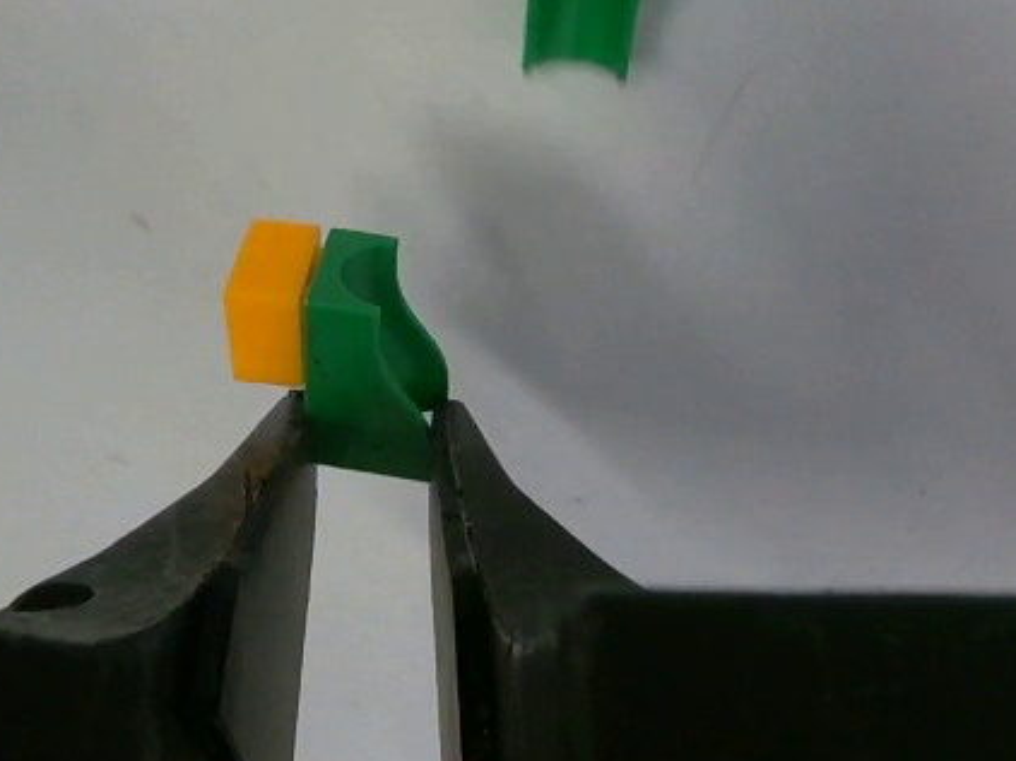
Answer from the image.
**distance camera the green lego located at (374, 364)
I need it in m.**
Approximately 0.122 meters

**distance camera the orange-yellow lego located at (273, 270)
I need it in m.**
Approximately 0.121 meters

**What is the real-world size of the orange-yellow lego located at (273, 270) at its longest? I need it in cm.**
Approximately 2.1 centimeters

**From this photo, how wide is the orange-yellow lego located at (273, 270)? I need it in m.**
Approximately 0.010 meters

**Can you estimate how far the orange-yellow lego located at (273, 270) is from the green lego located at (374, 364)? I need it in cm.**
Approximately 1.8 centimeters

